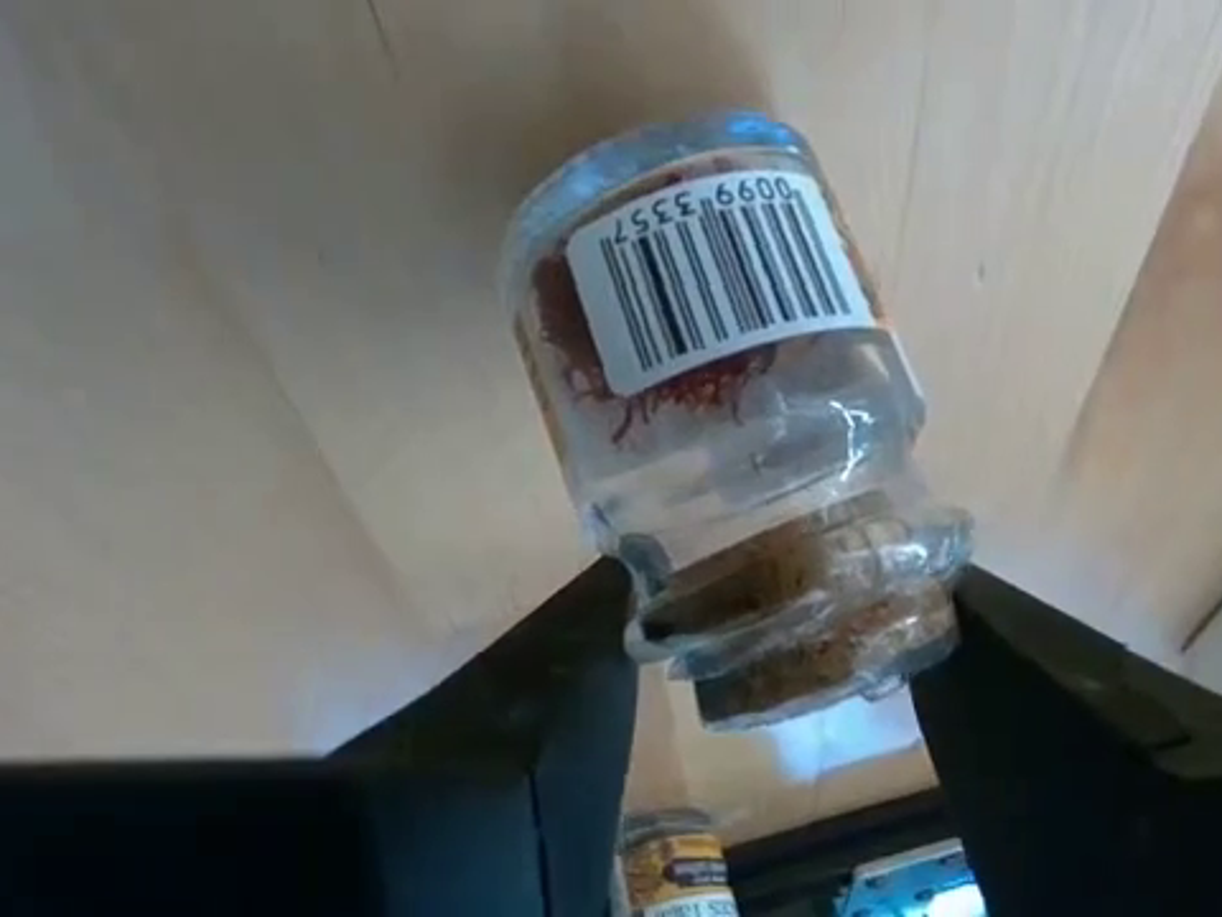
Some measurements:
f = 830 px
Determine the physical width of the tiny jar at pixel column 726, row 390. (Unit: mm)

About 39 mm

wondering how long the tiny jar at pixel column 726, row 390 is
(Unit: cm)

About 6.2 cm

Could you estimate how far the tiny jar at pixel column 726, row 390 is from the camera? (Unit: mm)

About 82 mm

